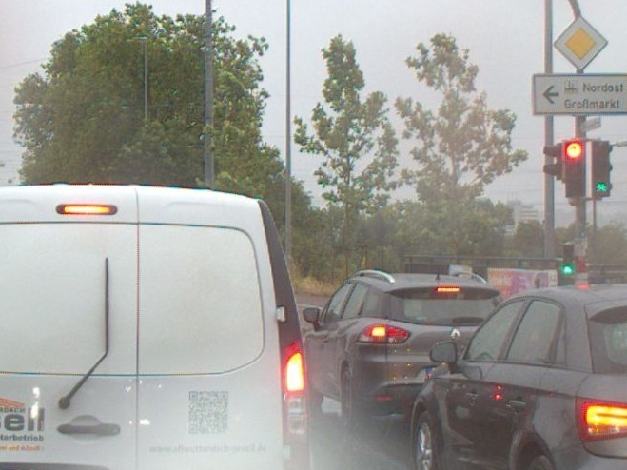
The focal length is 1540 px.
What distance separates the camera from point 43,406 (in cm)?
566

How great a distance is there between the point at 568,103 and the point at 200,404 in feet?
61.2

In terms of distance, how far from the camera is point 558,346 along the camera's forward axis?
7.58 m

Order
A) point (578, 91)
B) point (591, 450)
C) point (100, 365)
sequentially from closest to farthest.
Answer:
point (100, 365) → point (591, 450) → point (578, 91)

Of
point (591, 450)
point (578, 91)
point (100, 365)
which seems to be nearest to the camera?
point (100, 365)

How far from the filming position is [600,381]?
24.9ft

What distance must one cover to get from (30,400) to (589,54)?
1925cm

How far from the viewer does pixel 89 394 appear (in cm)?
565

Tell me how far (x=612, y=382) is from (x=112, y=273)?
2.95 m

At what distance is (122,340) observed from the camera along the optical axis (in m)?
5.70

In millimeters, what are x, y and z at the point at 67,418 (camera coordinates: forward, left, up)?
(5662, 916, -651)

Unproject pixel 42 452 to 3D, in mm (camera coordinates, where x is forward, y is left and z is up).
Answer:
(5632, 1004, -771)

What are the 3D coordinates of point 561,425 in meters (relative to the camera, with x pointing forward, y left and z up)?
(7.64, -1.20, -0.89)

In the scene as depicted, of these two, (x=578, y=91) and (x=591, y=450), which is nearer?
(x=591, y=450)

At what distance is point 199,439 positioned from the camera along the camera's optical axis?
18.9 ft

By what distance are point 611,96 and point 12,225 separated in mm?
19118

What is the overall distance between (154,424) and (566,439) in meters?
2.70

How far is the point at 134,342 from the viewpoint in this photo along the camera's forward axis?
5.70 metres

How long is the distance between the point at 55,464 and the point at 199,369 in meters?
0.64

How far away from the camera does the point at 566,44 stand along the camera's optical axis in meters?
23.9

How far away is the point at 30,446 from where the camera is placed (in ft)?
18.5
